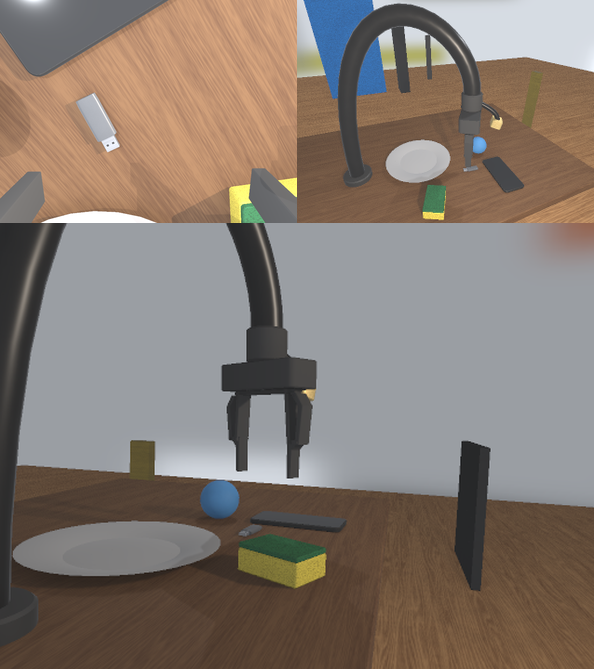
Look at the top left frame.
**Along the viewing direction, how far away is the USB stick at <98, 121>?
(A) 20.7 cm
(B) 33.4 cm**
(A) 20.7 cm

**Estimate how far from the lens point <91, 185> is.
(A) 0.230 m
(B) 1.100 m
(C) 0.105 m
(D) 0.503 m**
(A) 0.230 m

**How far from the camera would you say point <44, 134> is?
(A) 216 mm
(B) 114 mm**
(A) 216 mm

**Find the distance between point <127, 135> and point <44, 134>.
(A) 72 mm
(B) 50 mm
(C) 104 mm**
(A) 72 mm

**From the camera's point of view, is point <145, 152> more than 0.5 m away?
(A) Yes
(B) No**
(B) No

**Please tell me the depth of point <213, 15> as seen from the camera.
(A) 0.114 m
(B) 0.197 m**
(B) 0.197 m

